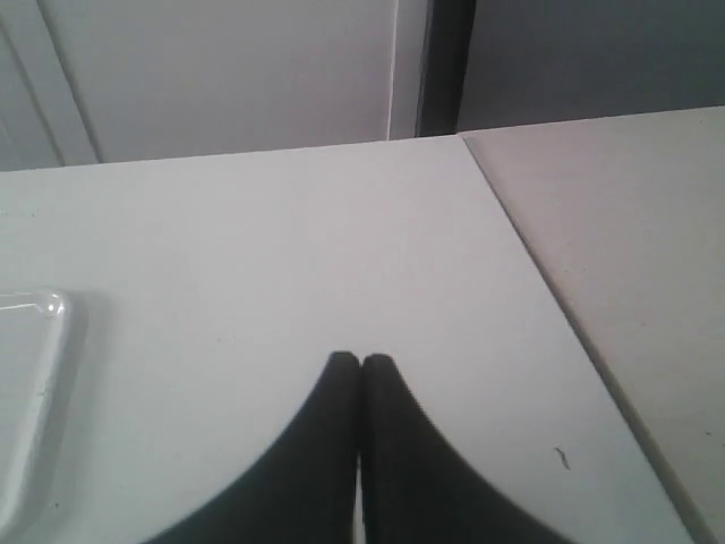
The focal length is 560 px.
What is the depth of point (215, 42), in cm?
90.1
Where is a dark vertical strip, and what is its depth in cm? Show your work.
Pixel: (449, 28)
Opposite edges: (423, 65), (465, 70)
Size in pixels = √((465 - 423)² + (70 - 65)²) = 42 px
Real size ≈ 7.3 cm
Distance = focal length × real size / size in pixels = 560 × 7.3 / 42 = 97.3 cm
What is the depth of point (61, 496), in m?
0.325
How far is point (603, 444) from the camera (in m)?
0.354
